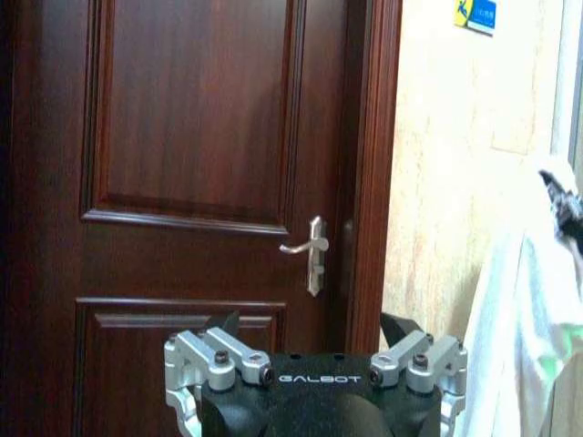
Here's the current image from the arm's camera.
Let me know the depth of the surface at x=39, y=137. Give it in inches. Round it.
Approximately 22 in.
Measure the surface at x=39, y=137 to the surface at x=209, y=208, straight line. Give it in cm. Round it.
Approximately 33 cm.
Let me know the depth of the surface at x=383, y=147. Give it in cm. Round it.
Approximately 64 cm.
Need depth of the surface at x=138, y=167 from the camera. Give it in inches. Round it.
Approximately 24 in.
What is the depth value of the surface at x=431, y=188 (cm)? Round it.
Approximately 70 cm.
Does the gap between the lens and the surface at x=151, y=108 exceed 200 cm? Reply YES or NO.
NO.
